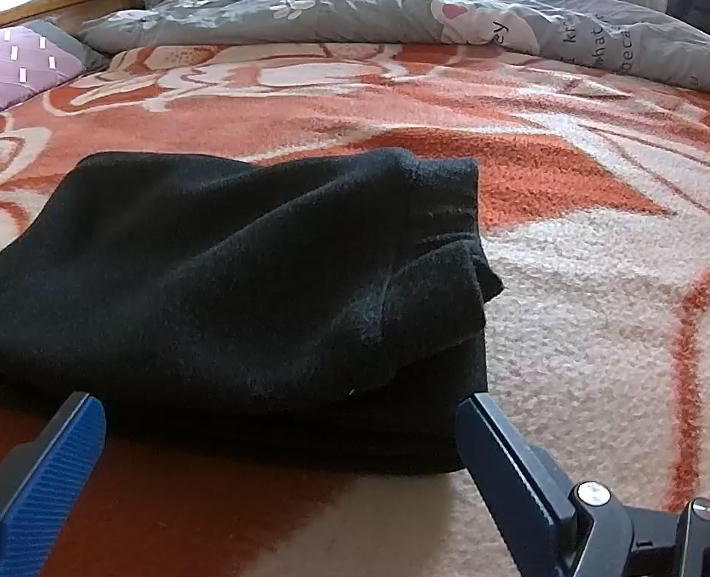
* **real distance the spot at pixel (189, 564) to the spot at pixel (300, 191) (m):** 0.15
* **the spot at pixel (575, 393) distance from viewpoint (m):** 0.17
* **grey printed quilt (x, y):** (441, 16)
